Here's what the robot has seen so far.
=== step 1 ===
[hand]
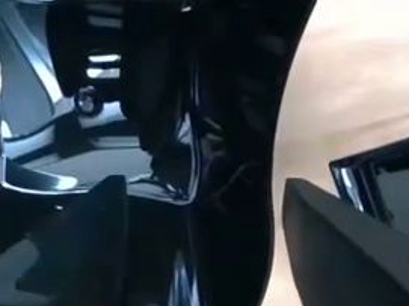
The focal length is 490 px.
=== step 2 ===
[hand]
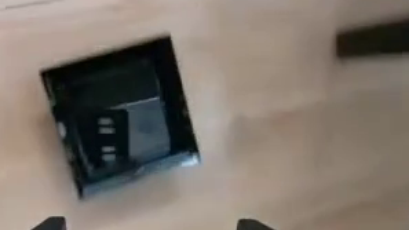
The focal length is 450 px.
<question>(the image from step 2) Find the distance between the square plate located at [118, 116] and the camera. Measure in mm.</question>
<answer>It's about 215mm away.</answer>
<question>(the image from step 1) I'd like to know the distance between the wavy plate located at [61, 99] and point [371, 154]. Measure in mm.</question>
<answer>Around 74mm.</answer>
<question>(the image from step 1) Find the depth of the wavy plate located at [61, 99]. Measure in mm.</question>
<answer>Roughly 112mm from the viewpoint.</answer>
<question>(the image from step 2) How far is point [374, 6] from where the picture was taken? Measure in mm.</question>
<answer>The depth is 269mm.</answer>
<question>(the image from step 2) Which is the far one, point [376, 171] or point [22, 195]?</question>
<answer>It's point [376, 171].</answer>
